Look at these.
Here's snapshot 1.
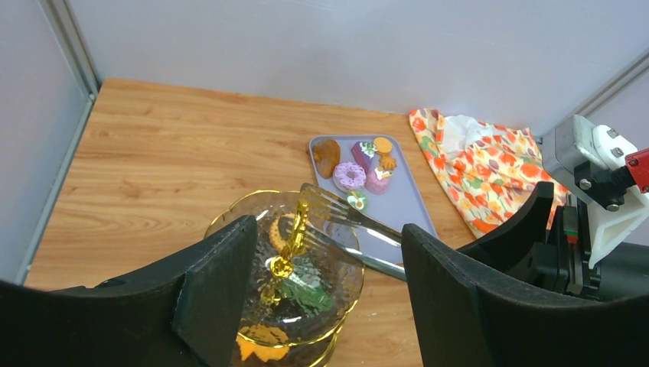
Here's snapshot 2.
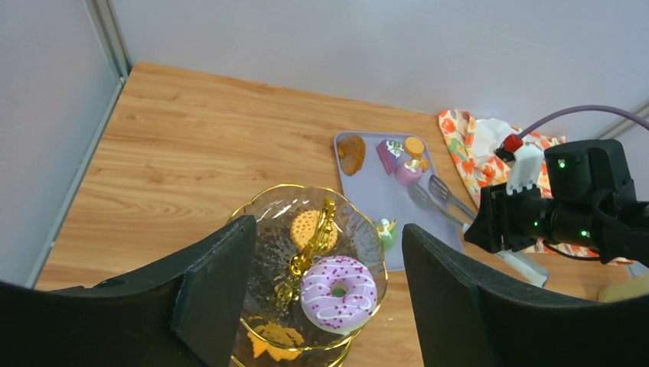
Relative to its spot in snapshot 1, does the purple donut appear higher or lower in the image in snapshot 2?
lower
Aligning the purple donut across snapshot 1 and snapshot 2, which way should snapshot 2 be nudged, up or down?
up
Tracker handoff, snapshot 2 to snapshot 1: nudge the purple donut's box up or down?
up
